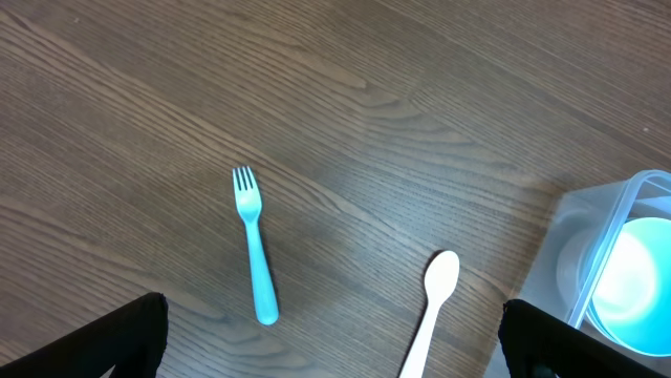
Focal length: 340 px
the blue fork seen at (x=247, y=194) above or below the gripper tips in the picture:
Above.
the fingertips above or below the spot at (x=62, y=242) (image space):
Below.
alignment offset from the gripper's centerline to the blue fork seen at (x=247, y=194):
Left: 9cm / down: 8cm.
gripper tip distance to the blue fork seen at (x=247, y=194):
27cm.
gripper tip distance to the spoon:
28cm.
